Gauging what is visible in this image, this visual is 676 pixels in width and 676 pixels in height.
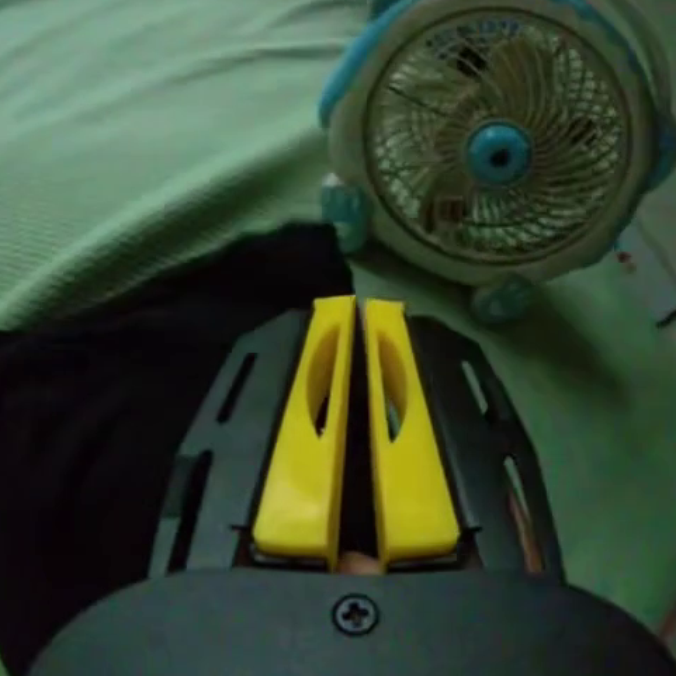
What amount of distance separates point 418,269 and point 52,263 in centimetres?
33.0

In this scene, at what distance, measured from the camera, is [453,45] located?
23.6 centimetres

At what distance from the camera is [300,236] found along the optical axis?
11.81 inches

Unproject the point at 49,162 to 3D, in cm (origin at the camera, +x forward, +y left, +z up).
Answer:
(30.2, 28.3, 16.4)

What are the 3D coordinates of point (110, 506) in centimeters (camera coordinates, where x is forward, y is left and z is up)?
(20.0, 13.5, -9.9)

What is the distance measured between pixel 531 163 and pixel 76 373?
0.365m

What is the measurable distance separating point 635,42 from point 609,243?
0.601 ft

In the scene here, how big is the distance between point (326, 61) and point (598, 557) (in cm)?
76.9

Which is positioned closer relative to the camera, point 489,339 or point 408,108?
point 408,108

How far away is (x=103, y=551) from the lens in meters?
0.189

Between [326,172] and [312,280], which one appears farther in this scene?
[326,172]

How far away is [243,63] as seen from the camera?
47.7cm

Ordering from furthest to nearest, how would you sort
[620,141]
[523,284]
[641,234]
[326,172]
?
[641,234] > [326,172] > [523,284] > [620,141]

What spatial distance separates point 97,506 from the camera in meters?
0.197

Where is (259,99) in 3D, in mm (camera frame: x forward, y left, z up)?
(444, 105, 302)

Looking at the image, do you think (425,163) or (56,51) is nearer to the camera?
(425,163)

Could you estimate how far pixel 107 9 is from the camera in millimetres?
457

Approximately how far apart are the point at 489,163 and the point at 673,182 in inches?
23.89

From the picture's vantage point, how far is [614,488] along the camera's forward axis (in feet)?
1.151

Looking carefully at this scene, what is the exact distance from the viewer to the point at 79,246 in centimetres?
25.6

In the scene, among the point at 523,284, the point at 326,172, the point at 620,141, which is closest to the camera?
the point at 620,141

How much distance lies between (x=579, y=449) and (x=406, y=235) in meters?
0.286

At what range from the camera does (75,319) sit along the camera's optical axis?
23.6 cm
